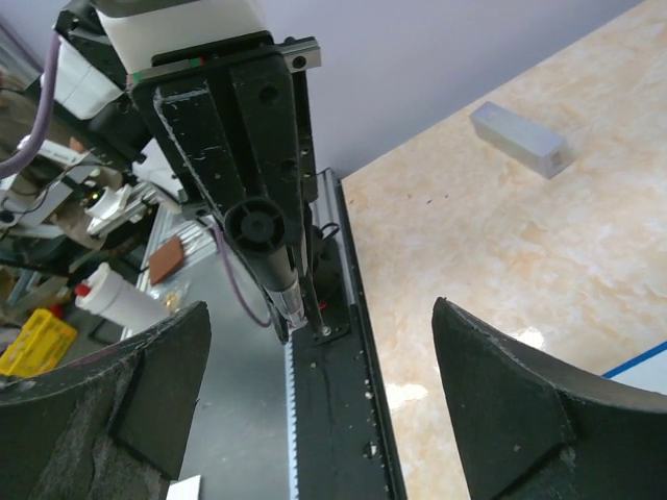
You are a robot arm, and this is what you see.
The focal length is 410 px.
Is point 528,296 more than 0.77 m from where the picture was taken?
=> No
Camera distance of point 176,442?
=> 0.121 m
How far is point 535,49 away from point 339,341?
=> 0.622 m
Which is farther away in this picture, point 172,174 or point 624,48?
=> Point 624,48
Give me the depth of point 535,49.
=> 0.725 m
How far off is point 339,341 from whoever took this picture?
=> 0.588 m
